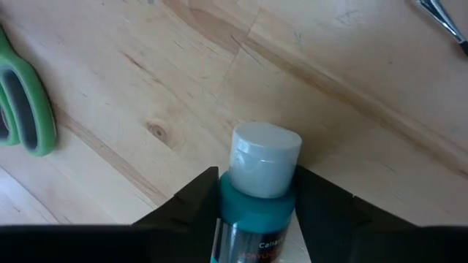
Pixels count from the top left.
Query: Which word wrongly describes where the green handle at column 25, row 109 is relative to the teal paint bottle at column 257, row 197, left or right?
A. left
B. right
Result: B
Query: To shift a zoomed-in viewing window from the teal paint bottle at column 257, row 197 over to the green handle at column 25, row 109, would the window move left or right?
A. right
B. left
Result: B
Query: If a function returns true when its first argument is farther from the camera, does `check(the teal paint bottle at column 257, row 197, the green handle at column 25, row 109)` return true?
A. no
B. yes
Result: A
